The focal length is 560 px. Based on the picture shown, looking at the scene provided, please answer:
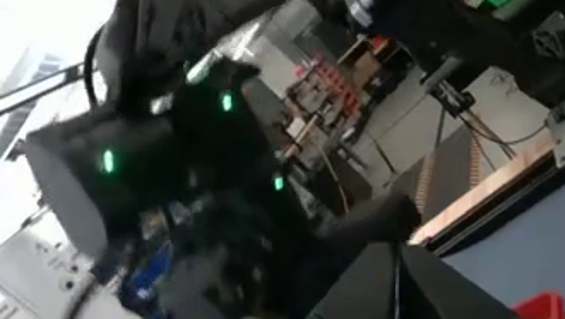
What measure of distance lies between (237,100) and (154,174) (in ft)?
0.239

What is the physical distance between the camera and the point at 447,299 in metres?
0.076

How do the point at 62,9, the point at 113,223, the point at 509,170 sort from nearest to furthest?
the point at 113,223 < the point at 509,170 < the point at 62,9

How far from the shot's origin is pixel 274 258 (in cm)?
33.3

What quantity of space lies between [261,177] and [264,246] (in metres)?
0.043

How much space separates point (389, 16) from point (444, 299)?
18.86 inches

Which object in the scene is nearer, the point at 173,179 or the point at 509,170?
the point at 173,179

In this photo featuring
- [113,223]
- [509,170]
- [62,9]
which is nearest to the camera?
[113,223]

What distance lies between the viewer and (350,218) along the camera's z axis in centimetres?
31.8

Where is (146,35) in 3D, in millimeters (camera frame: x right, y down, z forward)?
(-77, -71, 329)

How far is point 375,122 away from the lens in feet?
14.747

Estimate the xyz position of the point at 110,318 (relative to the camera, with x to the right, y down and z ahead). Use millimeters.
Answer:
(-1490, 1391, 5019)

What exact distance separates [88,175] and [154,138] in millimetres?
44

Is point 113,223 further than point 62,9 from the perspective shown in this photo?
No

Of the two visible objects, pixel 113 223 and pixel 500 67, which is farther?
pixel 500 67

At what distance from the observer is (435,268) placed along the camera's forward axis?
88 mm

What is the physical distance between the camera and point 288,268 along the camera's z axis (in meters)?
0.334

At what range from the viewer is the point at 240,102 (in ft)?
1.166

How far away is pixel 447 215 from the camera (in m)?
0.848

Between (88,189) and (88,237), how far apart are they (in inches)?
1.28

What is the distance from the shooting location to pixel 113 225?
0.293m

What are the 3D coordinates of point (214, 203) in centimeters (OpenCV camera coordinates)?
(-3.9, 2.6, 33.9)
